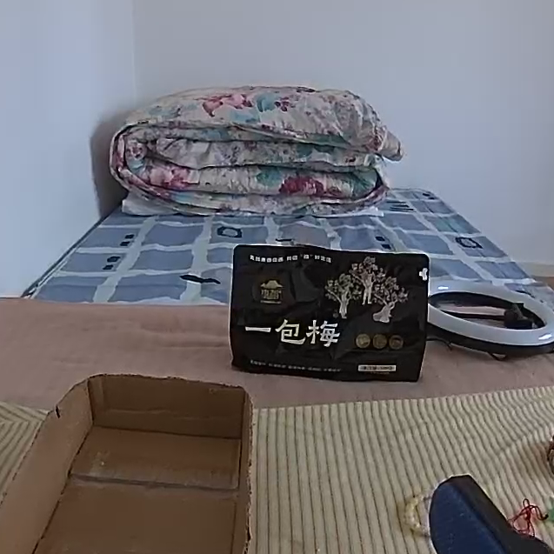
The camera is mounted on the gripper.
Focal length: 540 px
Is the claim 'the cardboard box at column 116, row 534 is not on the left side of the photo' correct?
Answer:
No.
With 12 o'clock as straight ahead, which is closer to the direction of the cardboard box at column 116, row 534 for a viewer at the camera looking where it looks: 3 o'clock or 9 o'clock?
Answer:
9 o'clock.
